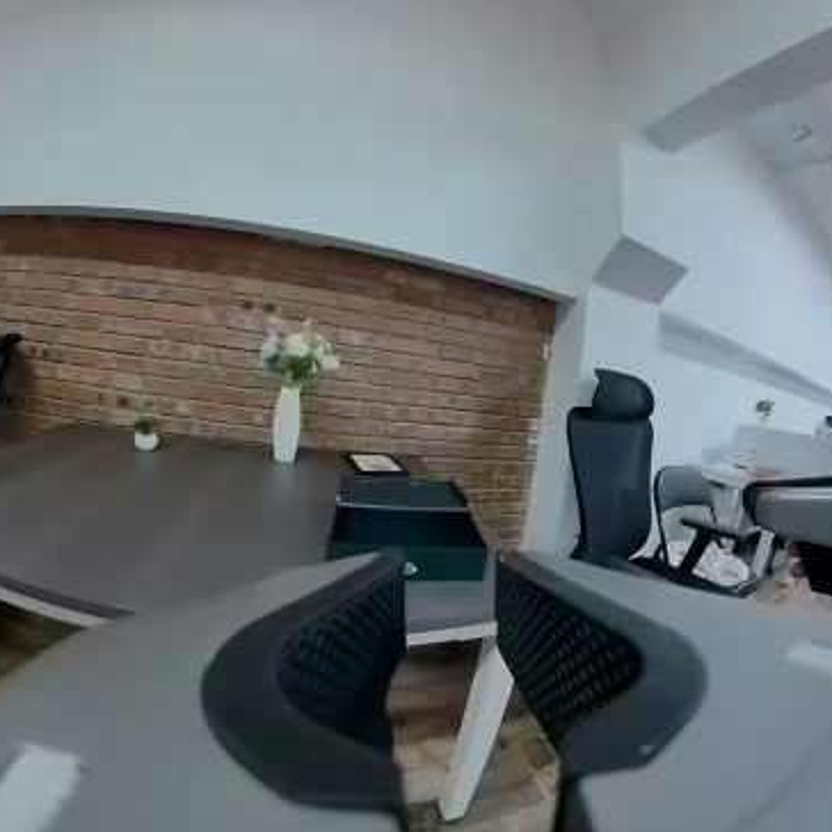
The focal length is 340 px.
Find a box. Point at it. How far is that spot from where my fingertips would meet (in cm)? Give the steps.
Where the fingertips would meet: at (472, 552), depth: about 11.0 cm
Box: at (417, 517), depth: about 58.4 cm
Forward = object depth - fingertip depth = 58.4 - 11.0 = 47.4 cm
Right of the fingertips: about -6.3 cm
Down from the fingertips: about 16.5 cm
Straight-line distance = sqrt(forward^2 + right^2 + down^2) = sqrt(47.4^2 + (-6.3)^2 + 16.5^2) = 50.6 cm
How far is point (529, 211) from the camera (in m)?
1.144
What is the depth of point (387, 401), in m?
1.169
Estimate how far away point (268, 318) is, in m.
1.014
